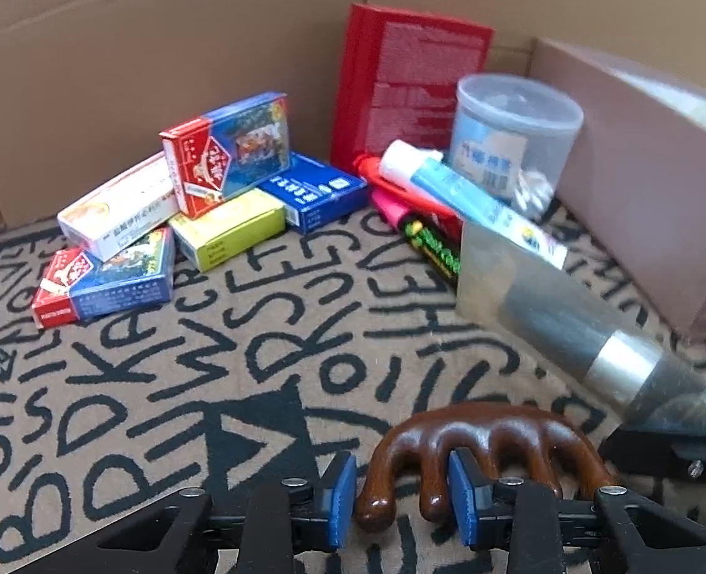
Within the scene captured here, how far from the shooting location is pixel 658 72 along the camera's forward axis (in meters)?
0.381

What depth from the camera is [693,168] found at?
21.0cm

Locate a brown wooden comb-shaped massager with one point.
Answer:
(480, 439)

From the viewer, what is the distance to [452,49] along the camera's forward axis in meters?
0.313

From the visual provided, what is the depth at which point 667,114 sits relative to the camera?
223 millimetres

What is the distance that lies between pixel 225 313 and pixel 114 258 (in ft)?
0.295

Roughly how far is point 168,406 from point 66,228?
17.0cm

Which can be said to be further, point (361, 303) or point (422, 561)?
point (361, 303)

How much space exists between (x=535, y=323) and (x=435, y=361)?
0.062 m

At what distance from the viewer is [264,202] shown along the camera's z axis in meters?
0.310

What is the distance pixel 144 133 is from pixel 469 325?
297mm

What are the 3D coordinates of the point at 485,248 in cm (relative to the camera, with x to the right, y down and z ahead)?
(5.1, -1.6, 17.8)

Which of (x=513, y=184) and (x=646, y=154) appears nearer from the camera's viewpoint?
(x=646, y=154)

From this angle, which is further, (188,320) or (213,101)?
(213,101)

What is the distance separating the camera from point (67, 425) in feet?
0.624

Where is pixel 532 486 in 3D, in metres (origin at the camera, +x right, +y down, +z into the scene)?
(0.041, 0.045, 0.093)

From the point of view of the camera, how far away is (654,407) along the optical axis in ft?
0.453

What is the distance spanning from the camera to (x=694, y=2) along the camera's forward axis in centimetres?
32.7
